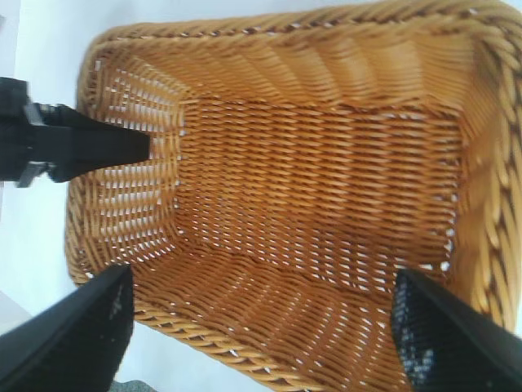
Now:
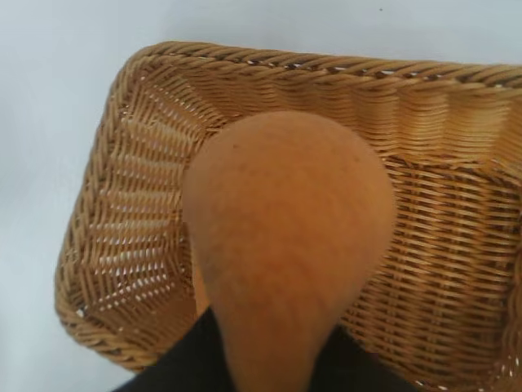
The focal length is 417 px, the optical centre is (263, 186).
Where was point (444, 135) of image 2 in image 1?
[376, 77]
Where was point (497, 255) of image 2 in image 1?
[444, 187]
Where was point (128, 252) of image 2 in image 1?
[126, 221]
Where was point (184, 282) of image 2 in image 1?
[182, 242]
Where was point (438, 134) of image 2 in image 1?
[367, 77]
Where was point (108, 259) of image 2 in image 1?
[109, 229]
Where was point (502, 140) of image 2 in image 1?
[426, 73]
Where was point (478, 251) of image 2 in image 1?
[425, 186]
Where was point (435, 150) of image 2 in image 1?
[375, 93]
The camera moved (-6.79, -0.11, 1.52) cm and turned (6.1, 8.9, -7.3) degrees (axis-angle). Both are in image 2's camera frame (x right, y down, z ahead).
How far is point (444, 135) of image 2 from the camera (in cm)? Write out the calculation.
Same point in image 1: (376, 77)
Lens distortion: small
Corrected for the turn = (376, 77) rotated by (-6.1, -8.9, 7.3) degrees = (317, 136)
Shift in x = 317 - 444 = -127 px
Pixels from centre = 317 - 263 = 54 px
Depth = (focal length * move right - pixels from centre * move ahead) / shift = (417 * (-6.79) - 54 * 1.52) / (-127) = (-2831.43 - 82.08) / (-127) = -2913.51 / (-127) = 22.9 cm
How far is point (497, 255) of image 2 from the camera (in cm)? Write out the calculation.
Same point in image 1: (444, 187)
Lens distortion: small
Corrected for the turn = (444, 187) rotated by (-6.1, -8.9, 7.3) degrees = (368, 248)
Shift in x = 368 - 497 = -129 px
Pixels from centre = 368 - 263 = 105 px
Depth = (focal length * move right - pixels from centre * move ahead) / shift = (417 * (-6.79) - 105 * 1.52) / (-129) = (-2831.43 - 159.6) / (-129) = -2991.03 / (-129) = 23.2 cm
